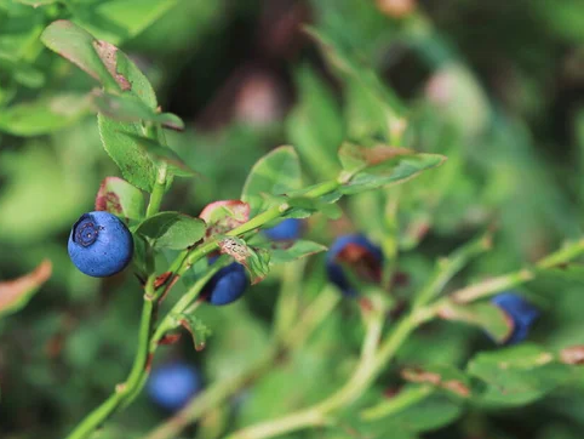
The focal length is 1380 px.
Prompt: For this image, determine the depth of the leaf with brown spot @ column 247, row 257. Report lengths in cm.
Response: Depth: 16.3 centimeters.

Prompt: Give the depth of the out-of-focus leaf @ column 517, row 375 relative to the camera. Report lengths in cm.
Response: About 19.8 centimeters from the camera.

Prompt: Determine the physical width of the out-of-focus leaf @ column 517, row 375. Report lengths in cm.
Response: I'd put it at 0.9 centimeters.

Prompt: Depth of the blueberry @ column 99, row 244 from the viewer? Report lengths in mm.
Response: About 163 millimeters.

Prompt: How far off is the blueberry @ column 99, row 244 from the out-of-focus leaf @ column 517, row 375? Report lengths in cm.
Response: Close to 7.0 centimeters.

